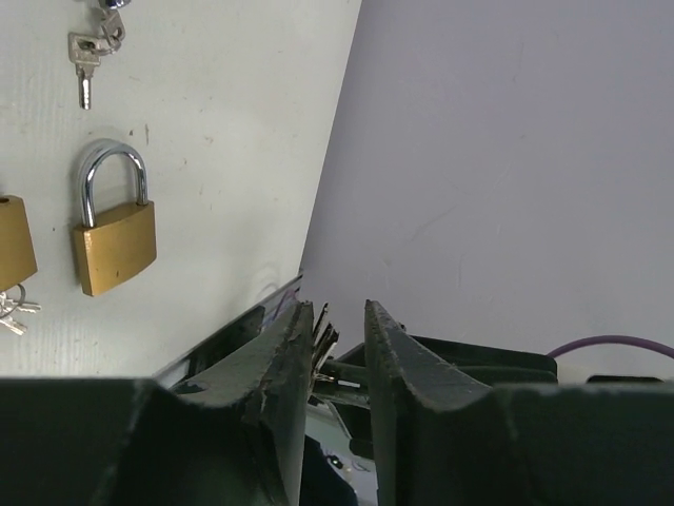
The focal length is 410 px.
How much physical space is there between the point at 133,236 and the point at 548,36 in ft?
2.392

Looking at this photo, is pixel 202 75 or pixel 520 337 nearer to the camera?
pixel 202 75

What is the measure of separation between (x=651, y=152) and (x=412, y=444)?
32.90 inches

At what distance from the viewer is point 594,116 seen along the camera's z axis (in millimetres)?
692

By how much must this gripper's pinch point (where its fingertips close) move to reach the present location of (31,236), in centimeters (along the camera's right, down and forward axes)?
(-17.9, -3.0, 8.9)

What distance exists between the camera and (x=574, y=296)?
750 mm

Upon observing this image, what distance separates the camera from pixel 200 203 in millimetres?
406

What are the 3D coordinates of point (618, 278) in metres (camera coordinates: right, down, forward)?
(0.500, 0.038, 0.726)

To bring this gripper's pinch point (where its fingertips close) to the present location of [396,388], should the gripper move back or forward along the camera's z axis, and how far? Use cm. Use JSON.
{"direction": "back", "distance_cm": 7.8}

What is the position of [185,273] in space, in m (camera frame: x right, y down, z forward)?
(-0.154, 0.017, 0.417)

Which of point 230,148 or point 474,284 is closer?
point 230,148

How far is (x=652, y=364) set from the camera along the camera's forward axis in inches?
29.12

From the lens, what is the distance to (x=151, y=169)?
321 mm

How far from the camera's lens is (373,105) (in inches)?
30.46

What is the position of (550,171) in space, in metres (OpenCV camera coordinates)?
(0.375, -0.151, 0.723)

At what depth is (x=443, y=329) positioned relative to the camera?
821mm

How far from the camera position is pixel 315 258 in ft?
2.821

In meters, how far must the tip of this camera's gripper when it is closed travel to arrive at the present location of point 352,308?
0.719

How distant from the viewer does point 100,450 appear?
0.099ft

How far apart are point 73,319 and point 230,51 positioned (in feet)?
0.866

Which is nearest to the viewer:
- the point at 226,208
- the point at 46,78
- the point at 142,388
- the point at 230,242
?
the point at 142,388

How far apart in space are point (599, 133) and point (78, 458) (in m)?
0.841

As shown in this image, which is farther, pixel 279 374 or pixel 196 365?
pixel 196 365

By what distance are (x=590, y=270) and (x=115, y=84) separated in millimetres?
773

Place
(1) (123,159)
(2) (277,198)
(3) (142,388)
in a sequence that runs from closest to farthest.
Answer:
(3) (142,388) < (1) (123,159) < (2) (277,198)

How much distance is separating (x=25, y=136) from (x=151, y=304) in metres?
0.190

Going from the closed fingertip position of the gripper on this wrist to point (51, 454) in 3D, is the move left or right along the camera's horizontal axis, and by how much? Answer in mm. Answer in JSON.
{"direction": "left", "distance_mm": 21}
